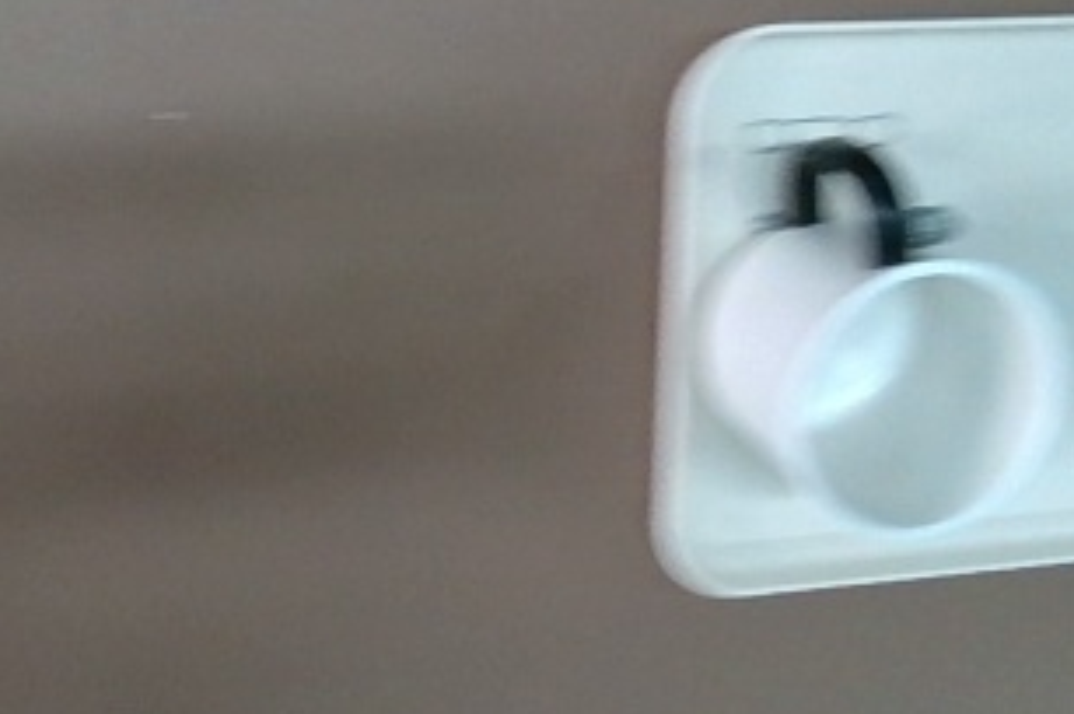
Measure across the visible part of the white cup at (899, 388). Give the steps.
True span ≈ 11.8 cm
Opposite edges: (700, 336), (1055, 429)
Span in the image = sqrt((1055 - 700)^2 + (429 - 336)^2) = 367 px
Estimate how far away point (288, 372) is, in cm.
48.4
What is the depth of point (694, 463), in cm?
51.3
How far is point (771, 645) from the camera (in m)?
0.544
